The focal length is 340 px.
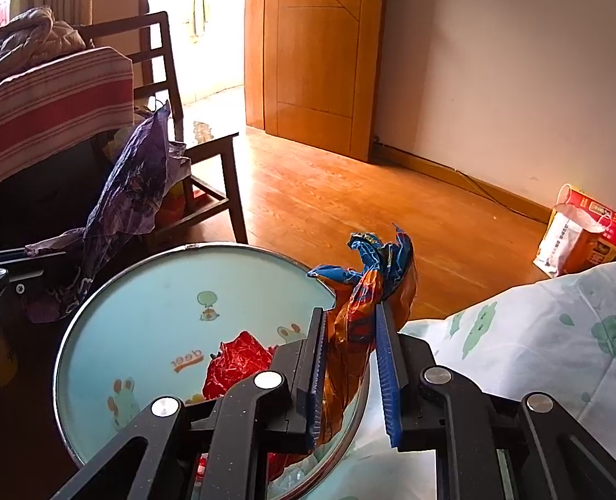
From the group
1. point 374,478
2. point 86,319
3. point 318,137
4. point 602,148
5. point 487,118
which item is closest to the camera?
point 374,478

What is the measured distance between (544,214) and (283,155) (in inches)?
56.95

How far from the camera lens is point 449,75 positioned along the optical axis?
4.451 feet

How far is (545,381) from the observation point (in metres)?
0.16

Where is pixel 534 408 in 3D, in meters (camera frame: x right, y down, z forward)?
(0.049, 0.037, 0.058)

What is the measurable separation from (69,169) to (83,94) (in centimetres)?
17.8

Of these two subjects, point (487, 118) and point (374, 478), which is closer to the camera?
point (374, 478)

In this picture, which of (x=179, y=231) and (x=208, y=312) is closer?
(x=208, y=312)

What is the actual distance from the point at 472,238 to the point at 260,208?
36.03 inches

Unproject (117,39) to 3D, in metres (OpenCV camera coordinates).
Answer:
(-0.928, -0.950, 1.170)

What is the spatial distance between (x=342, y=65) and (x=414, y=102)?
0.43m

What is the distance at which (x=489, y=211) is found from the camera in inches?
56.42

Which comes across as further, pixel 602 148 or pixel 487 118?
pixel 487 118

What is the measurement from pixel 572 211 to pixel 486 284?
47.4cm

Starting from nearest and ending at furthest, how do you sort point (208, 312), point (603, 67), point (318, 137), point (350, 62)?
point (208, 312) < point (603, 67) < point (350, 62) < point (318, 137)

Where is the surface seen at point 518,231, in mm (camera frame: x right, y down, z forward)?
(947, -73, 1318)

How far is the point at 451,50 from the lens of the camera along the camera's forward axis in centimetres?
128.2

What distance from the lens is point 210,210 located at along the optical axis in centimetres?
104.1

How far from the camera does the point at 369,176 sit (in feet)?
5.51

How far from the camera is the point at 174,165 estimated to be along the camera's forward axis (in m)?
0.19

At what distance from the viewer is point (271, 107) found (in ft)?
6.71

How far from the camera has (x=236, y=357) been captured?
15.7 cm

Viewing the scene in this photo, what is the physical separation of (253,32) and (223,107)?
3.493 ft
